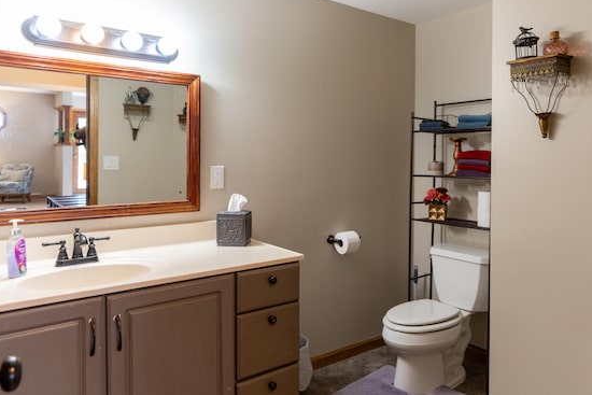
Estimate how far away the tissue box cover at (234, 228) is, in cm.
214.3
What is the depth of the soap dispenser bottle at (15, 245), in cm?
162.2
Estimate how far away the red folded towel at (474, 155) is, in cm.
272.5
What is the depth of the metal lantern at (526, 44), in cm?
191.1
